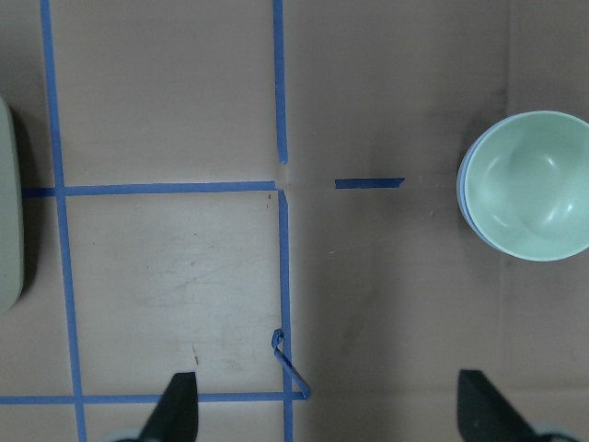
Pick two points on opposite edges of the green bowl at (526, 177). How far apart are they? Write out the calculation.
Actual span ≈ 13.5 cm
Opposite edges: (526, 113), (526, 259)
Apparent span = 259 − 113 = 146 px
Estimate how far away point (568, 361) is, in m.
0.477
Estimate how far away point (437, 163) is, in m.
0.453
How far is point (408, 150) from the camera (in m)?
0.451
